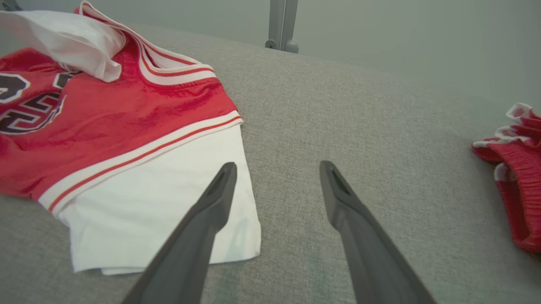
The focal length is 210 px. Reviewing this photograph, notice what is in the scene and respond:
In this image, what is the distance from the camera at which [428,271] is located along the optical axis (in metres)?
0.141

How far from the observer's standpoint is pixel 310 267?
136mm

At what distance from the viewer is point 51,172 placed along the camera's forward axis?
143 millimetres

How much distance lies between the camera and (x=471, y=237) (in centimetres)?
15.8

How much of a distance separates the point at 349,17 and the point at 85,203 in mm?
590

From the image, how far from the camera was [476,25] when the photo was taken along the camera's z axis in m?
0.426

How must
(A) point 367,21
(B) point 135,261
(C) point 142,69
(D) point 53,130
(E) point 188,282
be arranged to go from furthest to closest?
(A) point 367,21, (C) point 142,69, (D) point 53,130, (B) point 135,261, (E) point 188,282

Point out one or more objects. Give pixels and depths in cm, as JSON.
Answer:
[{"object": "white sleeve", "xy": [160, 203], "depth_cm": 14.6}]

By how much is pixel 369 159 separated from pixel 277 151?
0.086 meters

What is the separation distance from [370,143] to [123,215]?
21.5 cm

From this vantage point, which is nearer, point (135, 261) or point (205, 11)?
point (135, 261)

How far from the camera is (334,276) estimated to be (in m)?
0.135

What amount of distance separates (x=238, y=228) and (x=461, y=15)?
2.049ft

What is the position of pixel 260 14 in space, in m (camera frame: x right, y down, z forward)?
(-0.023, -0.354, 0.528)

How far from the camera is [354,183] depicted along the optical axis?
0.175 meters

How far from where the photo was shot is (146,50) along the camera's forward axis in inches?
8.87

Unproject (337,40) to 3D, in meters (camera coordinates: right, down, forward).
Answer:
(0.177, -0.290, 0.534)

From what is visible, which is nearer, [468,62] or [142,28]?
[142,28]
